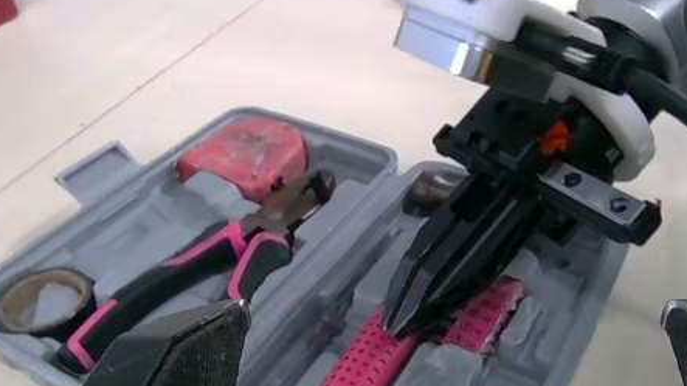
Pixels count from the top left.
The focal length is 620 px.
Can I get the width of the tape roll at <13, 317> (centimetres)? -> Approximately 4.0 cm.
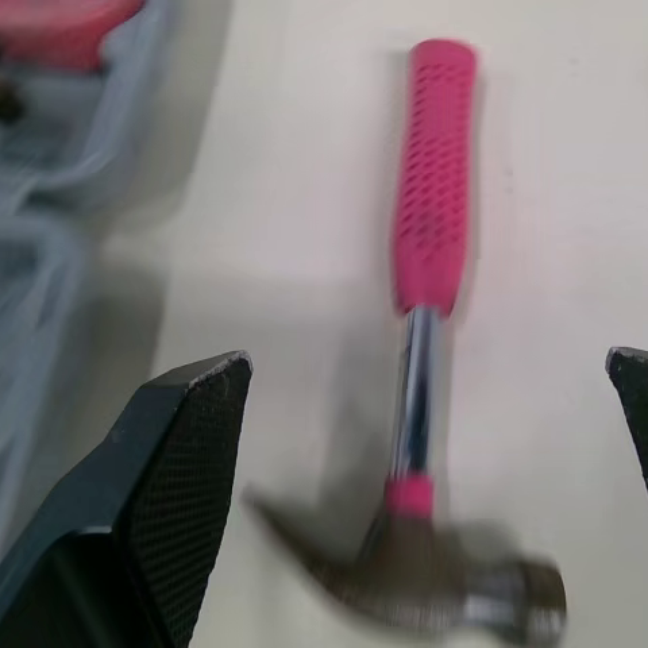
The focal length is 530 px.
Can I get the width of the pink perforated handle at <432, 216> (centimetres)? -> Approximately 2.1 cm.
